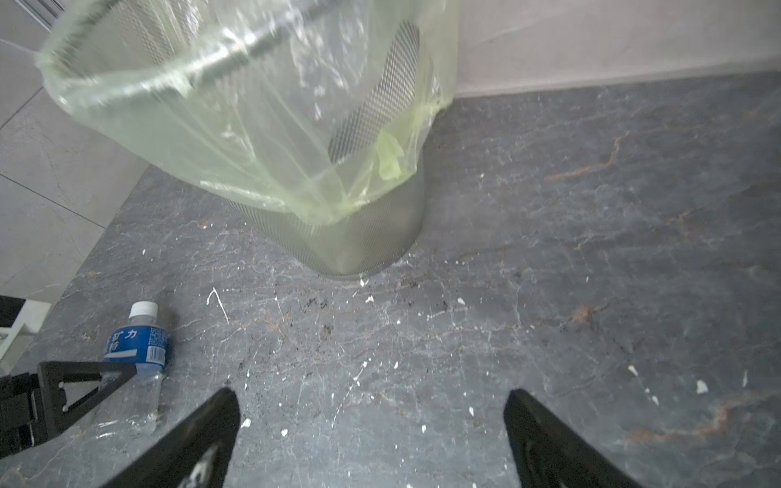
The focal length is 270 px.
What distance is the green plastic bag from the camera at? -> 134 mm
